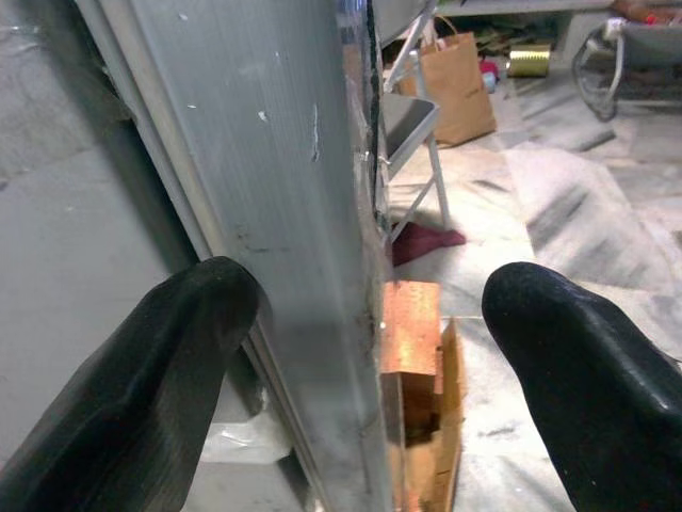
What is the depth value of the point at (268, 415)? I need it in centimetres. Around 15.3cm.
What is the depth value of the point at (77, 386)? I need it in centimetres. Around 6.1cm.
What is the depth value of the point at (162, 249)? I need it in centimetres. Around 9.9cm.
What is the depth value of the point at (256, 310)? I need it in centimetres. Around 9.5cm.
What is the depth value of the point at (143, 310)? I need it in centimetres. Around 7.1cm.
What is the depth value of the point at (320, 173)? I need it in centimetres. Around 8.6cm.
